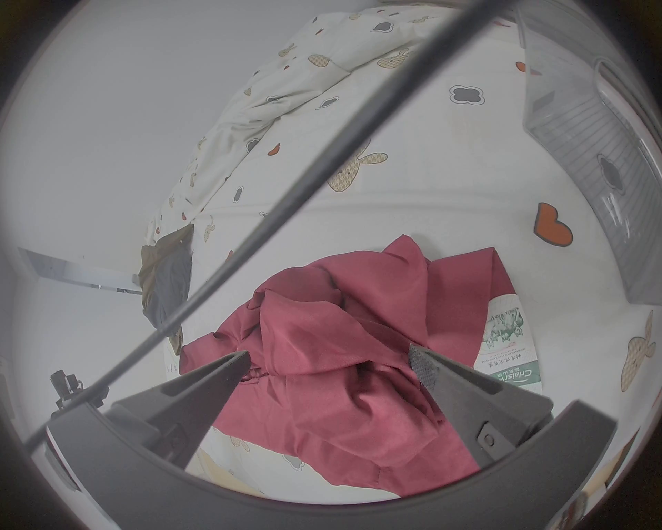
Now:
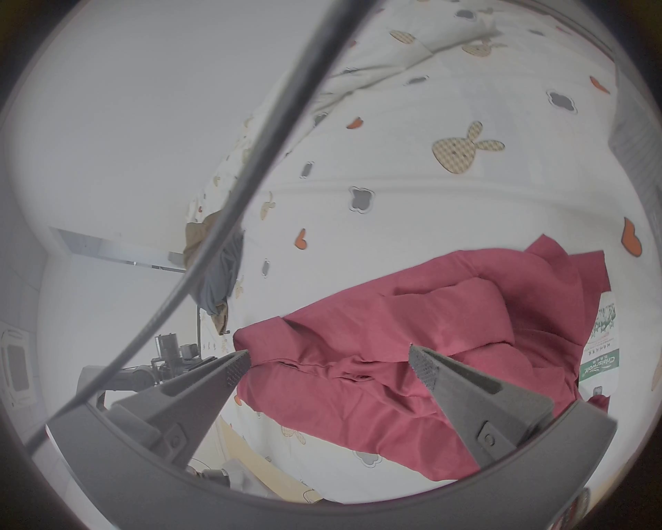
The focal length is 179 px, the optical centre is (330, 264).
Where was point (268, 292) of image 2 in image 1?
[208, 311]
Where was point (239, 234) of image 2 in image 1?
[188, 255]
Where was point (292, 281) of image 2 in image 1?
[224, 299]
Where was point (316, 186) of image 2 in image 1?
[241, 210]
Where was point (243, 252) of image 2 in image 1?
[191, 273]
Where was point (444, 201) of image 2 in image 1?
[327, 219]
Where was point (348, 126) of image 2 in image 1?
[268, 153]
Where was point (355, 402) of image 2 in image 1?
[268, 407]
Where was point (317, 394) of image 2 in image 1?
[243, 402]
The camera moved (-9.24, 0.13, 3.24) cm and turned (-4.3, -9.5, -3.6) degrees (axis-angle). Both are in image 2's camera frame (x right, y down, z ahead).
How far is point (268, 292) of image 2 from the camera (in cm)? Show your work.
Match in image 1: (208, 311)
Lens distortion: too large to triangulate
Depth ≈ 39.6 cm
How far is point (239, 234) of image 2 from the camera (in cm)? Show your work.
Match in image 1: (188, 255)
Lens distortion: too large to triangulate
Depth ≈ 57.6 cm
